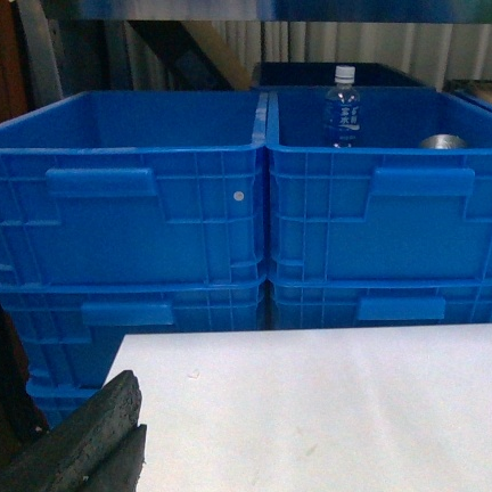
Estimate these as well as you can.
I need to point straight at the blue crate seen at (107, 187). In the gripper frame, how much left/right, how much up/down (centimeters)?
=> left by 18.5 cm and down by 7.2 cm
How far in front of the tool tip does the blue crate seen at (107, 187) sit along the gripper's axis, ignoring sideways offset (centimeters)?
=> 35.4 cm
